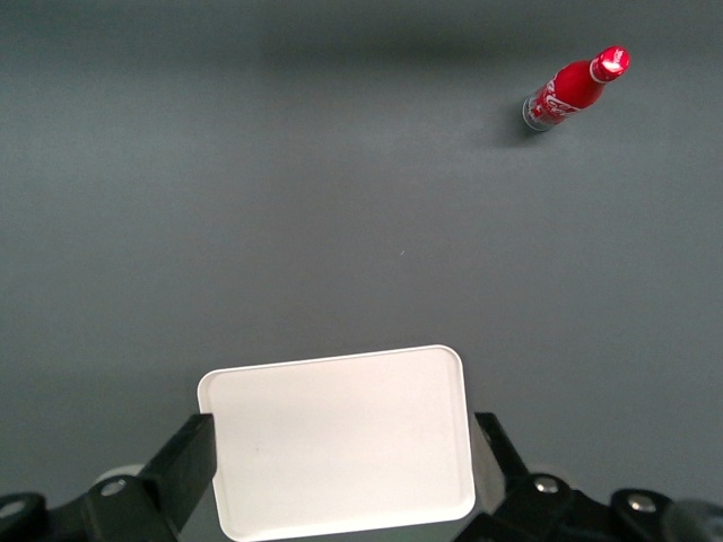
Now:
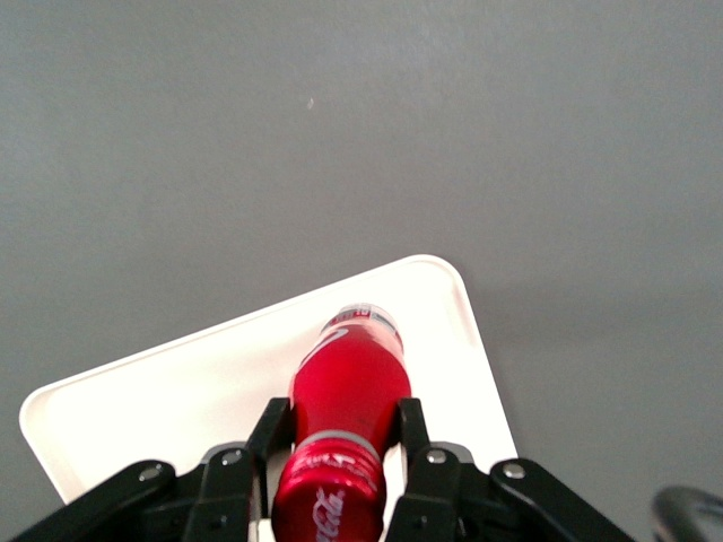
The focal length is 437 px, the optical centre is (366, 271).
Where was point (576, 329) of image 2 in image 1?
[521, 410]
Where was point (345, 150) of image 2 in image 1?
[414, 285]
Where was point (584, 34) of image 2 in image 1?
[551, 254]
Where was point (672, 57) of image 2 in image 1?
[595, 275]
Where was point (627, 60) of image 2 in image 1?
[571, 271]
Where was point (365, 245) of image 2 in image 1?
[413, 336]
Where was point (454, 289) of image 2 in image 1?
[456, 372]
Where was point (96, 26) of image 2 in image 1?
[306, 200]
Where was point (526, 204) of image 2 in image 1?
[505, 334]
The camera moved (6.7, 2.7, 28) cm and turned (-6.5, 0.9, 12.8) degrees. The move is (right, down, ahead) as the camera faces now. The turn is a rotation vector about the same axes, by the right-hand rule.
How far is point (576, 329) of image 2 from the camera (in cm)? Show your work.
In image 1: (521, 410)
Lens distortion: small
Without the rotation = (521, 410) rotated by (6.5, -0.9, -12.8) degrees = (530, 321)
Shift in x = 530 - 576 = -46 px
Pixels from centre = 530 - 366 = 164 px
Depth = (focal length * move right - pixels from centre * move ahead) / shift = (437 * 6.7 - 164 * 28) / (-46) = (2927.9 - 4592) / (-46) = -1664.1 / (-46) = 36.2 cm
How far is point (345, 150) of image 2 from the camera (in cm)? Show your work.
In image 1: (414, 285)
Lens distortion: small
Without the rotation = (414, 285) rotated by (6.5, -0.9, -12.8) degrees = (404, 225)
Shift in y = 225 - 150 = 75 px
Pixels from centre = 225 - 271 = -46 px
Depth = (focal length * move down - pixels from centre * move ahead) / shift = (437 * 2.7 - (-46) * 28) / 75 = (1179.9 - (-1288)) / 75 = 2467.9 / 75 = 32.9 cm
